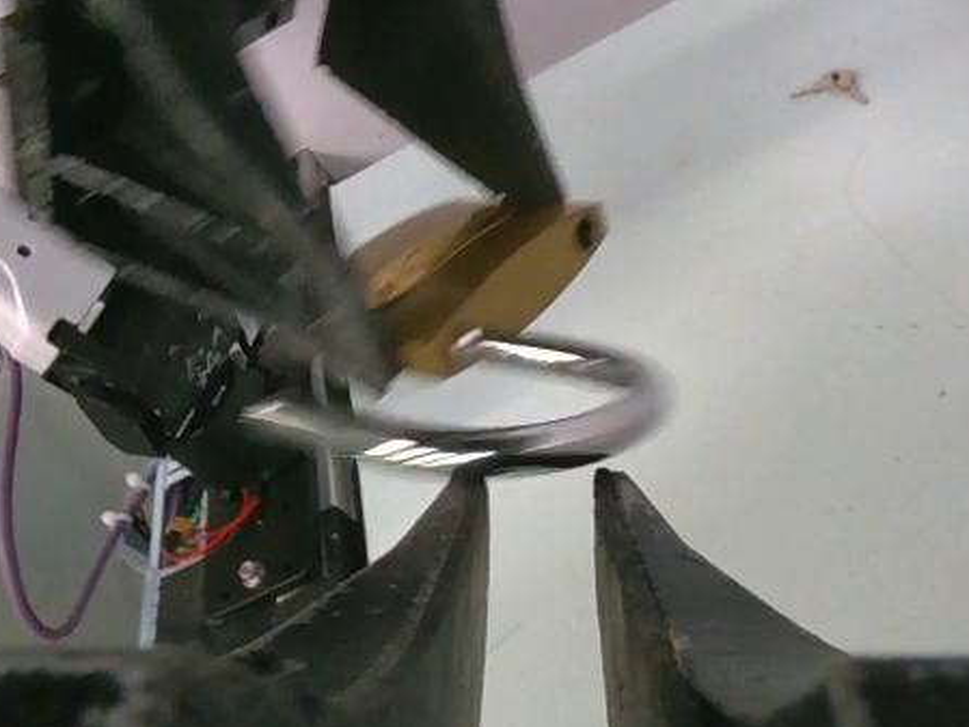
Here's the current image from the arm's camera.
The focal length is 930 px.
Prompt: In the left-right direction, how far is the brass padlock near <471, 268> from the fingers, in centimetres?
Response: 1.6 cm left, more or less.

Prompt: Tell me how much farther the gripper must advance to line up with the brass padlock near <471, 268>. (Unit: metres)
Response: The brass padlock near <471, 268>: 0.067 m.

